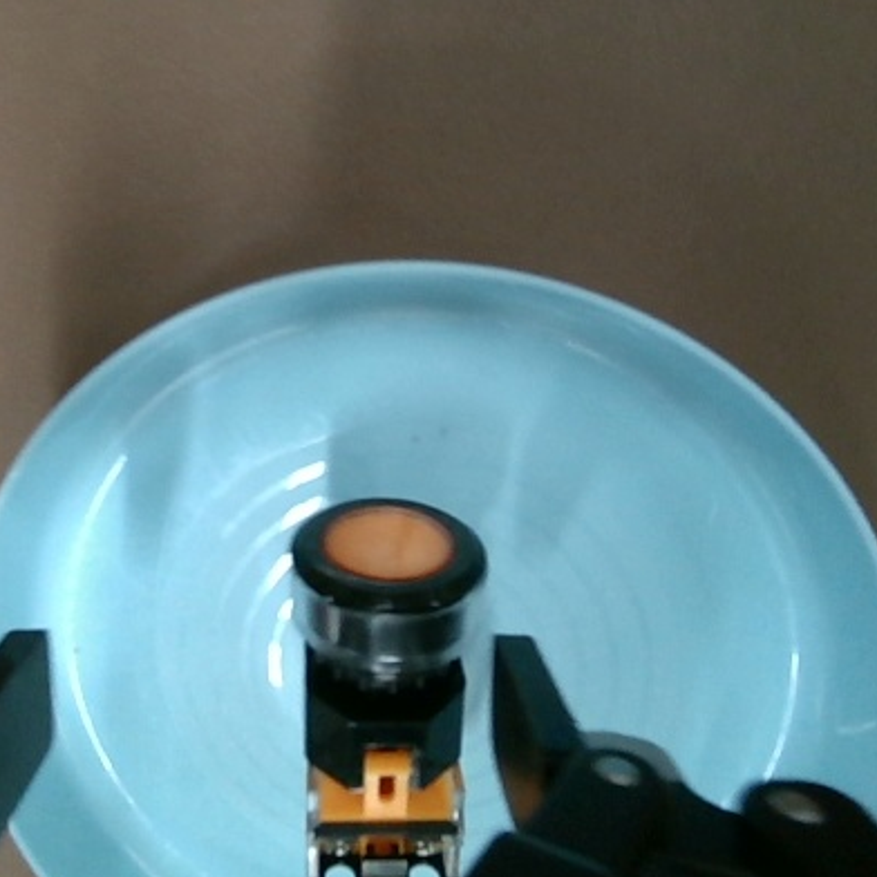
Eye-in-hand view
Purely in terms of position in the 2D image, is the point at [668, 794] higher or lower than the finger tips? Lower.
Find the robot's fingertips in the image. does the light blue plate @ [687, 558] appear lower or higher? Higher.
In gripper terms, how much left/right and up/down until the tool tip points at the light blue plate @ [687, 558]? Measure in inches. 3.3in right / 0.9in up.
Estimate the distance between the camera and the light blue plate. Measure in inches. 6.8in.
